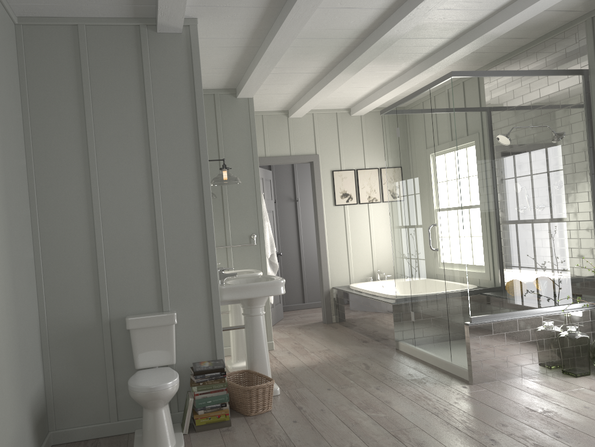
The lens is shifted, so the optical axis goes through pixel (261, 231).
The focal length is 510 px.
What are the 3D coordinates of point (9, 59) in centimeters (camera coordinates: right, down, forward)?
(-152, -103, 309)

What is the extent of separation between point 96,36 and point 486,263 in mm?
3251

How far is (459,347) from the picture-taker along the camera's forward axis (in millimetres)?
4074

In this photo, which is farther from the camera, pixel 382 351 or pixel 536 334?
pixel 382 351

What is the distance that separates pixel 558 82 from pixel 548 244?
4.23 feet

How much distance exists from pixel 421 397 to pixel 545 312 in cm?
125

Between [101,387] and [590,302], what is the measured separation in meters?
3.78

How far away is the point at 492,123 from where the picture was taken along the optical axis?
396cm

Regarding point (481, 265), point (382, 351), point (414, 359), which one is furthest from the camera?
point (382, 351)

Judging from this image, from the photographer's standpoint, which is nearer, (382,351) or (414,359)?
(414,359)

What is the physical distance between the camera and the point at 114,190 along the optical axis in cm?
344

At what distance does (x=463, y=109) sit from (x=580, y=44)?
4.00ft

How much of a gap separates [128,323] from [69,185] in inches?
38.7

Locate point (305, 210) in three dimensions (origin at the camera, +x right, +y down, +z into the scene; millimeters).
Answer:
(683, -329, 8003)

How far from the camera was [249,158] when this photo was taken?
17.9 ft

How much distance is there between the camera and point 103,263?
3.41 m

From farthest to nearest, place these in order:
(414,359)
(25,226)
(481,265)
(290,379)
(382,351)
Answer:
(382,351) → (414,359) → (290,379) → (481,265) → (25,226)

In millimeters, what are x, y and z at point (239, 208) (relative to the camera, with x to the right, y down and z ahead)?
(-230, -241, 5412)

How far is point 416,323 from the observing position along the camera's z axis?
4718 mm

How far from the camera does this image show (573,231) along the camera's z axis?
4.10 metres

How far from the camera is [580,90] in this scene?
13.6ft

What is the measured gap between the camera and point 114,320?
3431mm
